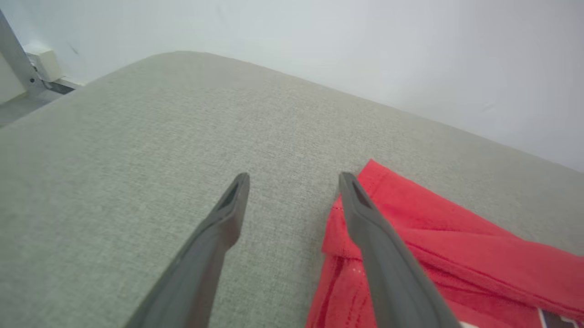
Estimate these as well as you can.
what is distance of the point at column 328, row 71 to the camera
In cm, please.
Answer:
46.2 cm.
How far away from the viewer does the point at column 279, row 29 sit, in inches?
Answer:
16.9 in.
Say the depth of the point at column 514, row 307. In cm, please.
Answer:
12.9 cm.
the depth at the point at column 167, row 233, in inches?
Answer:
5.2 in.
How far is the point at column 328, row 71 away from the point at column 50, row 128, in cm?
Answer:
43.6 cm.
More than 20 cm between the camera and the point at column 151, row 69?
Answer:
Yes.
